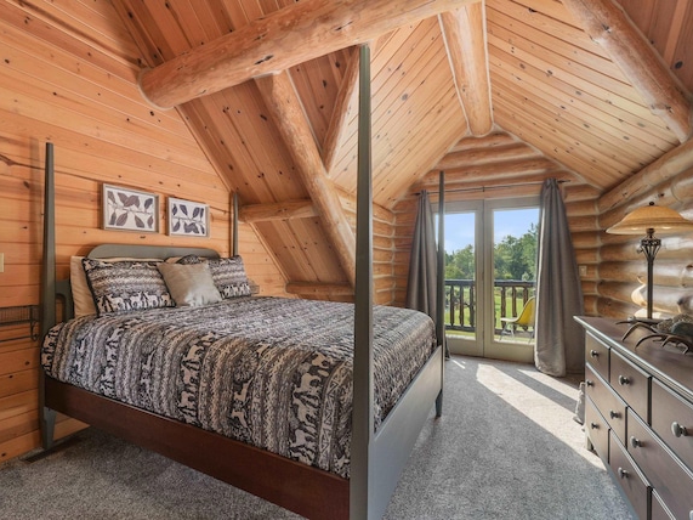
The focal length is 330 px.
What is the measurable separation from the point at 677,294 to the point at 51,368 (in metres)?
3.81

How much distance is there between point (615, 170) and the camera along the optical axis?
298 centimetres

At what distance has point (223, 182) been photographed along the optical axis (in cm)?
346

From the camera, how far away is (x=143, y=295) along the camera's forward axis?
2.27 m

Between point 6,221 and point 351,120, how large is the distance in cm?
230

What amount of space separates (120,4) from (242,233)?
6.76ft

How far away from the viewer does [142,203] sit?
268cm

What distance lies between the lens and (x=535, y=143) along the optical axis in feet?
11.8

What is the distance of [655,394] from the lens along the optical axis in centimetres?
116

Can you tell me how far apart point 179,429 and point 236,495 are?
49 centimetres

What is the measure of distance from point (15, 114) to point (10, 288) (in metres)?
1.04

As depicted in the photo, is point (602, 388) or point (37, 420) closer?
point (602, 388)

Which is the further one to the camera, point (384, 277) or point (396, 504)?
point (384, 277)

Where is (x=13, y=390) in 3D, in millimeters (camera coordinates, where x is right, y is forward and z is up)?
(-2001, 2009, -786)

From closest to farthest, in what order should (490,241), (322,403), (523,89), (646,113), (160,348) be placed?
(322,403), (160,348), (646,113), (523,89), (490,241)

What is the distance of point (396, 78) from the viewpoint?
2.53 metres

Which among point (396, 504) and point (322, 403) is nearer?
point (322, 403)

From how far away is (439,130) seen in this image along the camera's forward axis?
11.8 feet

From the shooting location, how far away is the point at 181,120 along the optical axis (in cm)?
300

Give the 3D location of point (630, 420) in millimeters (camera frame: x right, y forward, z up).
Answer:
(1188, 1382, -673)

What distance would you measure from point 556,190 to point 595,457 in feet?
8.70

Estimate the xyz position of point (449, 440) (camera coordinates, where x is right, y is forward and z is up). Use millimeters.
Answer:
(680, 2184, -1188)

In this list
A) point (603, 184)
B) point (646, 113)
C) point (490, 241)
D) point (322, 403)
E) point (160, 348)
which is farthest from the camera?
point (490, 241)
